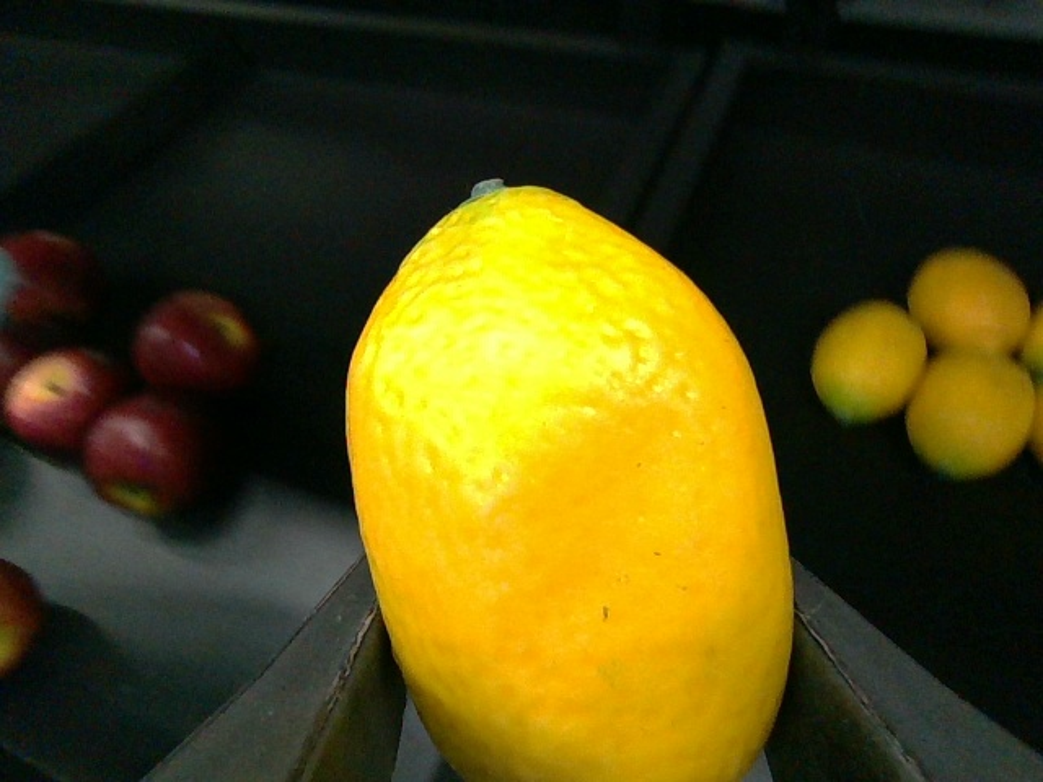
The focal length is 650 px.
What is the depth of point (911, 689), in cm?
6.5
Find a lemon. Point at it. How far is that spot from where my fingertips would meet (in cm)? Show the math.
Where the fingertips would meet: pixel (573, 544), depth ≈ 10.0 cm
Lemon: pixel (571, 491), depth ≈ 6.4 cm
Forward = object depth - fingertip depth = 6.4 - 10.0 = -3.6 cm
Right of the fingertips ≈ -0.3 cm
Down from the fingertips ≈ -1.3 cm
Distance = sqrt(forward^2 + right^2 + down^2) = sqrt((-3.6)^2 + (-0.3)^2 + (-1.3)^2) = 3.8 cm
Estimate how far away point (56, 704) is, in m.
0.361
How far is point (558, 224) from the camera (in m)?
0.078
